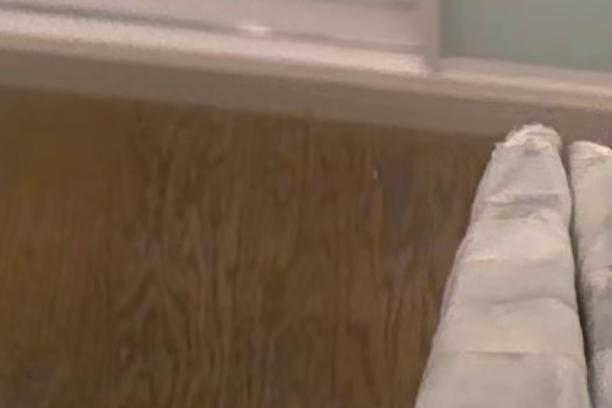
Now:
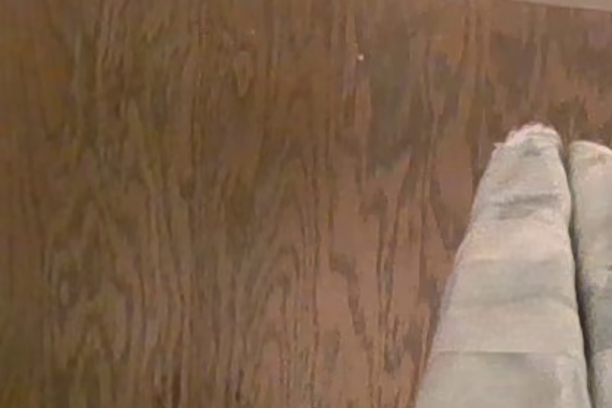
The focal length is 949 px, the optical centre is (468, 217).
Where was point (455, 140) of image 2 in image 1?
[448, 235]
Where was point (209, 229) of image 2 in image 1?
[248, 301]
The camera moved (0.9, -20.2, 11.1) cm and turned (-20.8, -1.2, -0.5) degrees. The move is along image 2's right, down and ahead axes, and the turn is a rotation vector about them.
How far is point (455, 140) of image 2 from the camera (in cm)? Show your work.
Same point in image 1: (448, 235)
Lens distortion: small
With the camera's turn undone = (448, 235) rotated by (20.8, 1.2, 0.5) degrees = (469, -123)
Disparity in y = -123 - 140 = -263 px
Pixels from centre = -123 - 217 = -340 px
Depth = (focal length * move down - pixels from centre * move ahead) / disparity = (949 * (-20.2) - (-340) * 11.1) / (-263) = (-19169.8 - (-3774)) / (-263) = -15395.8 / (-263) = 58.5 cm
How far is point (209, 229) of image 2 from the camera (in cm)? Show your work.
Same point in image 1: (248, 301)
Lens distortion: small
With the camera's turn undone = (248, 301) rotated by (20.8, 1.2, 0.5) degrees = (263, -52)
Disparity in y = -52 - 229 = -281 px
Pixels from centre = -52 - 217 = -269 px
Depth = (focal length * move down - pixels from centre * move ahead) / disparity = (949 * (-20.2) - (-269) * 11.1) / (-281) = (-19169.8 - (-2985.9)) / (-281) = -16183.9 / (-281) = 57.6 cm
